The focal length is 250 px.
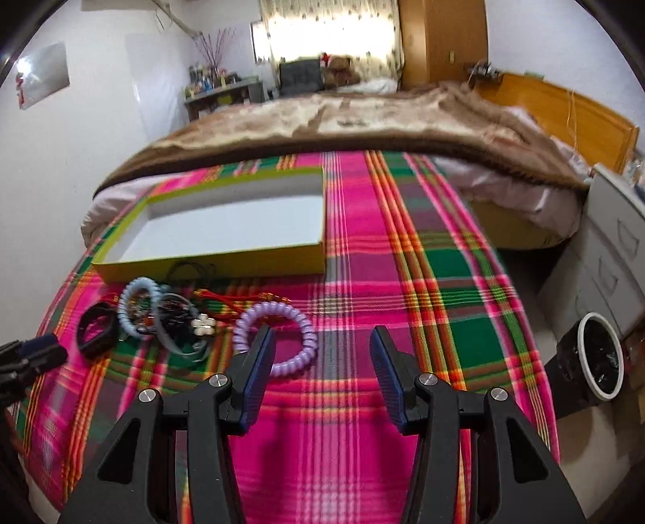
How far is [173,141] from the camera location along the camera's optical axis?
2.498ft

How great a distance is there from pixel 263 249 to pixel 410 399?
145mm

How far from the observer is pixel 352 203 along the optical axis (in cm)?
27.5

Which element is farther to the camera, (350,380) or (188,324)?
(188,324)

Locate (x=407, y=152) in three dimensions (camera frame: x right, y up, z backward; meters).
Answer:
(0.189, 0.258, -0.475)

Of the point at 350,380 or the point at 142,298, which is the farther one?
the point at 142,298

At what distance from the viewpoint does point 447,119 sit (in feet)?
2.932

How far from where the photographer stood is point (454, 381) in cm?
12.9

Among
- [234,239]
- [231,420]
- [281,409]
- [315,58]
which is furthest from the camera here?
[315,58]

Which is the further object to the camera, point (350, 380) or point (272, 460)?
point (350, 380)

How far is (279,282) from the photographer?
201 mm

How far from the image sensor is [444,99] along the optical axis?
1.103 meters

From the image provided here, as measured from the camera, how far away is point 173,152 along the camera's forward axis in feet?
2.265

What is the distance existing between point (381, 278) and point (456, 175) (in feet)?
1.434

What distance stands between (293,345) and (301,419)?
0.169 feet

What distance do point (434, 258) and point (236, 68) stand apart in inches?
114.21

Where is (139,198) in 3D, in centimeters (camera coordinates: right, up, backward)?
(-36.8, 14.5, -38.9)

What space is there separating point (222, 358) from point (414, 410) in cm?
13.4

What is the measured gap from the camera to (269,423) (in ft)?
0.407

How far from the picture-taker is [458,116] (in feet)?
3.089

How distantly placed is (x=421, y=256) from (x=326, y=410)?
5.88 inches

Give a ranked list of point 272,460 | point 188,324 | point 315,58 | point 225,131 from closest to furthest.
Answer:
point 272,460, point 188,324, point 225,131, point 315,58

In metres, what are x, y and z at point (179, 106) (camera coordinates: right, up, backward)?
(-1.372, 1.598, -1.732)
